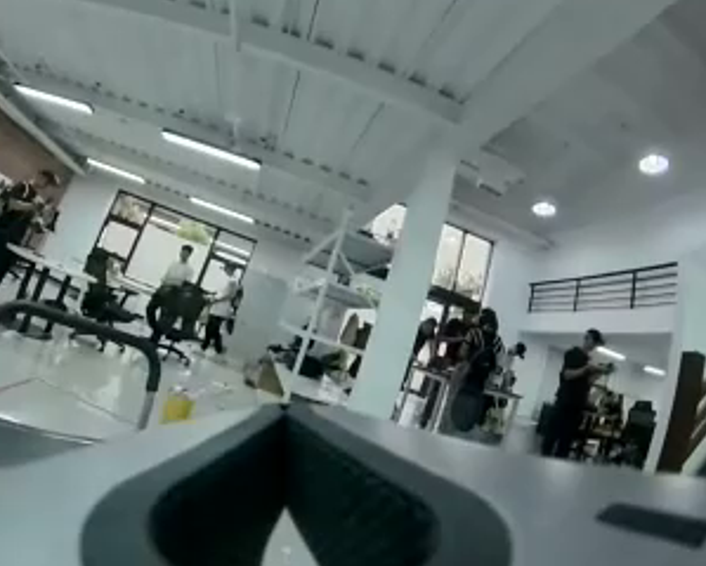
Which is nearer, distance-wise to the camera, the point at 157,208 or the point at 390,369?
the point at 390,369

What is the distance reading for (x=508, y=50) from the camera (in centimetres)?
176.4

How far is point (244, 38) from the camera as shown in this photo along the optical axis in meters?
1.88

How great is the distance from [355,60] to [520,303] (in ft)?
16.06

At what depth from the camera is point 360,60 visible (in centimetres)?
210.9

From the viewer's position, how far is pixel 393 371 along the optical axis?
7.928ft

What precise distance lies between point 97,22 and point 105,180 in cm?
247.5

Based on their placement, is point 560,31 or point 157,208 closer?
point 560,31

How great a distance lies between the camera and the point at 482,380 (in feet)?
11.10

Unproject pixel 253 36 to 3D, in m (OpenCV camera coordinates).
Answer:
(-0.600, -1.593, 1.899)

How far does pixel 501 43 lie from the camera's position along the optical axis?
5.660ft

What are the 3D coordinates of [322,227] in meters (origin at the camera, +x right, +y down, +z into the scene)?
(-0.416, -0.765, 4.869)

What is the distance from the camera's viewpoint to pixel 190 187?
4.24m

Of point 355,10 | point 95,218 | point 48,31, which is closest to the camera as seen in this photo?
point 355,10

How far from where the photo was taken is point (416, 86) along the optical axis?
220.8cm

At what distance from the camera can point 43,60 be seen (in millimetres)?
2511

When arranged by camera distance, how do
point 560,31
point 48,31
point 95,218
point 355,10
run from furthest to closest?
point 95,218 → point 48,31 → point 355,10 → point 560,31

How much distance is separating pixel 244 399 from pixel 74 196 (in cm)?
355.3

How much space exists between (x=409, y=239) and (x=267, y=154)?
209.2 cm

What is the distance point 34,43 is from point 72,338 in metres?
3.21

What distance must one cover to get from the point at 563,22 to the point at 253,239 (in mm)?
4188

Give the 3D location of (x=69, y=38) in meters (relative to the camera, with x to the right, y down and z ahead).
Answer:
(-2.584, -2.246, 2.178)

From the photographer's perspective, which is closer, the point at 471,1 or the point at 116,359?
the point at 471,1
